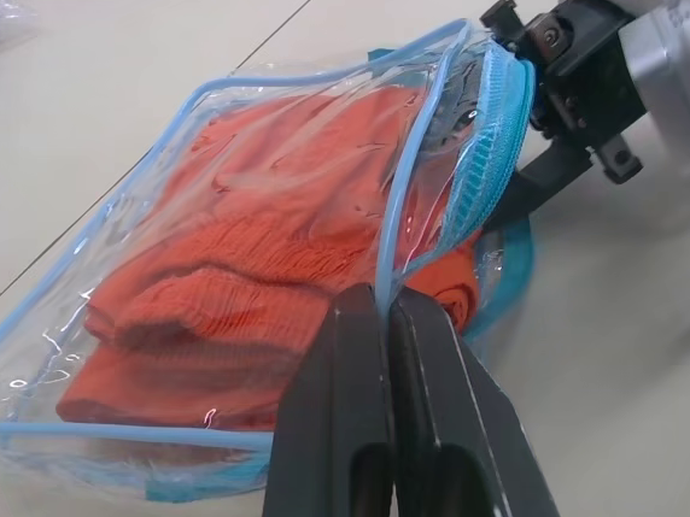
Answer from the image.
Input: Is the spot at pixel x=450, y=335 at less than 39 millimetres from the camera?
Output: no
Input: From the camera, how far is the spot at pixel x=405, y=350? Give it in millimeters. A rough figure will do. Say it as you would aloud.
Output: seventy-one millimetres
Input: what is distance of the spot at pixel x=173, y=377 to the camera
Give it in millimeters. A rough figure will do. Say it as you would aloud.
Output: one hundred twenty-five millimetres
Input: Compute the depth of the spot at pixel x=293, y=229 in camera coordinates. Give it in millimeters. A rough figure will do. Say it as you would aloud.
Output: one hundred twenty-six millimetres
Input: How far is the spot at pixel x=537, y=187 located from the spot at pixel x=477, y=166? Give it in millimeters. A rough figure will do. Say it as you would aloud.
Output: ninety-three millimetres
Input: How far away from the viewer does the spot at pixel x=537, y=187 sit? Give it in millimeters. A rough figure will do. Say it as you would aloud.
Output: one hundred eighty-seven millimetres
Input: i need the depth for the spot at pixel x=477, y=166
Give it in millimeters. A rough figure will do. Say it as you would aloud.
Output: one hundred seven millimetres
Input: Work out how far the spot at pixel x=162, y=303 is from the camera's viewpoint. Give it in millimeters. A rough figure will do. Say it as you would aloud.
Output: one hundred twenty-four millimetres
